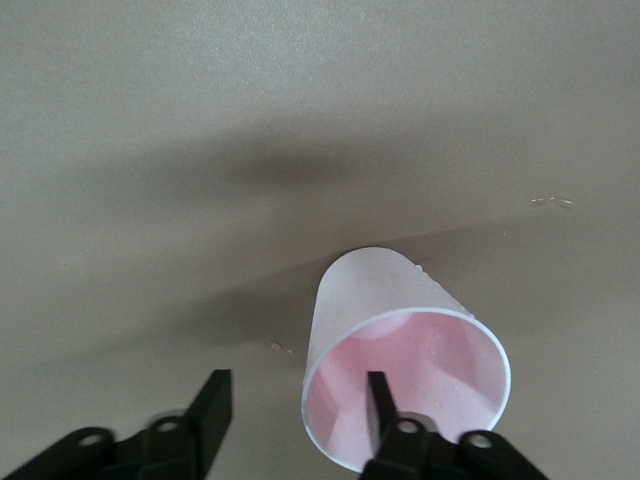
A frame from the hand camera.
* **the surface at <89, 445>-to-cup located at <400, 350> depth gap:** 101 mm
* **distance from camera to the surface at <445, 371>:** 178 mm
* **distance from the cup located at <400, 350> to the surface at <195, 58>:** 170 mm
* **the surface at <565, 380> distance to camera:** 246 mm
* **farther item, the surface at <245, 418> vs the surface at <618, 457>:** the surface at <618, 457>
